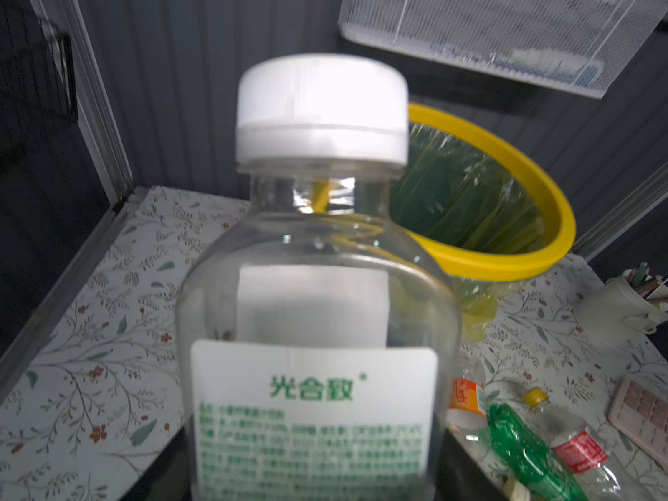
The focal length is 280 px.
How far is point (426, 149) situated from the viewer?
412mm

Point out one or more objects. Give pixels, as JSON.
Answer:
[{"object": "clear white-capped bottle", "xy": [312, 330]}]

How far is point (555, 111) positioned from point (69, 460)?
920 millimetres

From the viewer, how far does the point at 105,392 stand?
13.52 inches

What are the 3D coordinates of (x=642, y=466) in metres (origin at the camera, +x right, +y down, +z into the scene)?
(0.458, 0.302, 0.461)

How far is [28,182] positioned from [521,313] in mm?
909

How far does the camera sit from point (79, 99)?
0.463 metres

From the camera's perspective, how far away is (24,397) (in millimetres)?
317

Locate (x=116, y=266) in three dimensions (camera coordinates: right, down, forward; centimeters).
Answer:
(-38.2, 2.7, 46.1)

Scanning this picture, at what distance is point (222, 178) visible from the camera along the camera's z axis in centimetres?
63.5

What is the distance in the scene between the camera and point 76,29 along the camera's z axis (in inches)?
16.58

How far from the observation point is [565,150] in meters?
0.648

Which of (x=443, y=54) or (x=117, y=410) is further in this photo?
(x=443, y=54)

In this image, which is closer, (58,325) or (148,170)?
(58,325)

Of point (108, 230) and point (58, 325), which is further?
point (108, 230)

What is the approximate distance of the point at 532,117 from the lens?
0.593 metres

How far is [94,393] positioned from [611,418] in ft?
2.531

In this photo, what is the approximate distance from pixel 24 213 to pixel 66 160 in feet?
0.403
